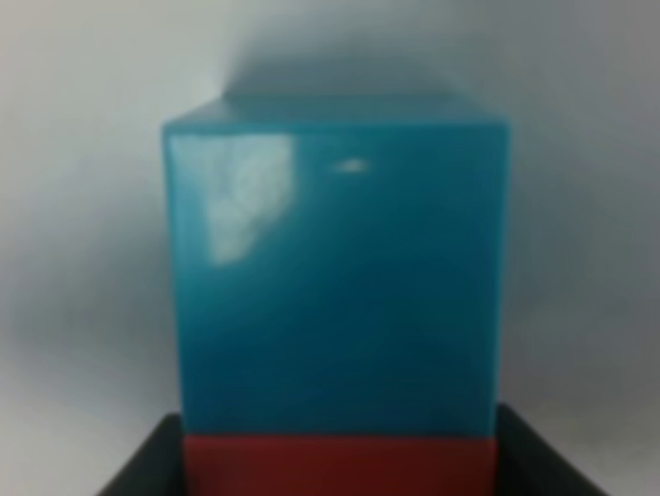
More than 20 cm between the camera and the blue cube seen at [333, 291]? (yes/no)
no
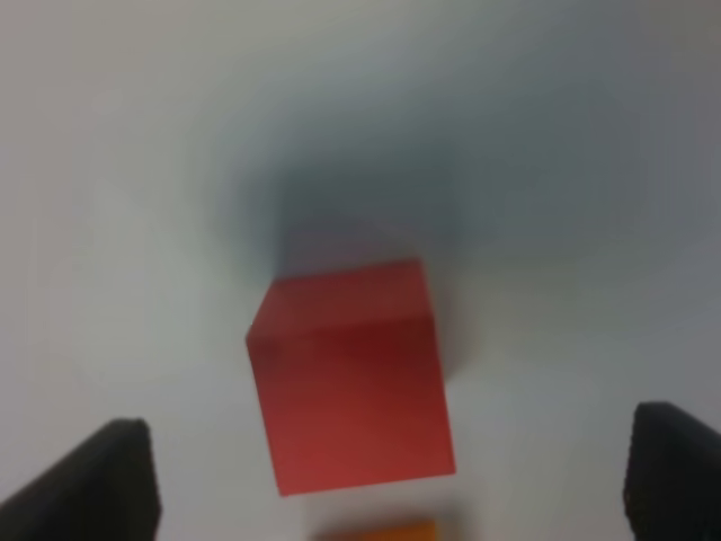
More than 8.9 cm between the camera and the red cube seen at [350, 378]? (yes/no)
yes
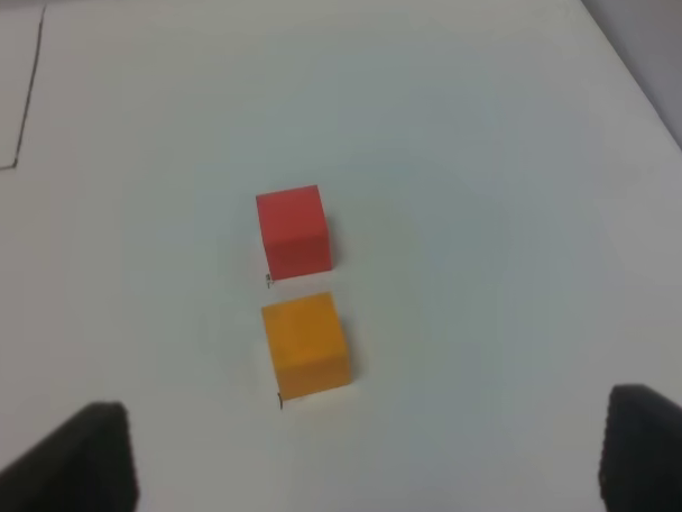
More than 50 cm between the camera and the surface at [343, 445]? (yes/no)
no
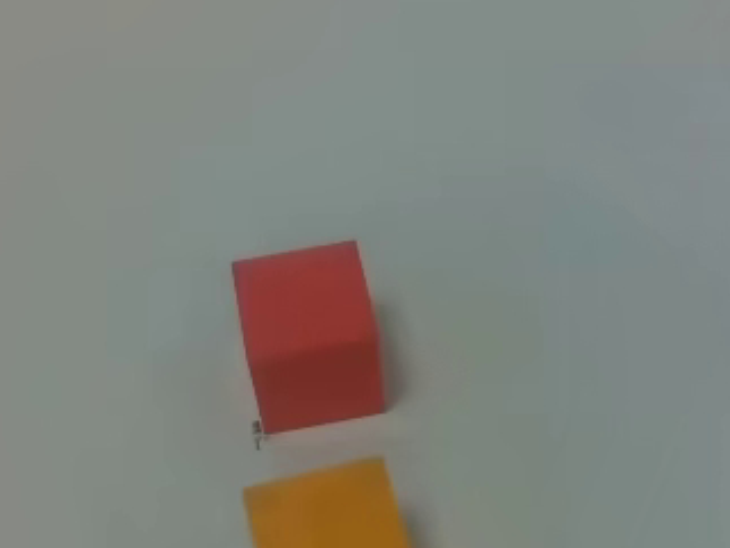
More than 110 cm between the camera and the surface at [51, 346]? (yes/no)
no
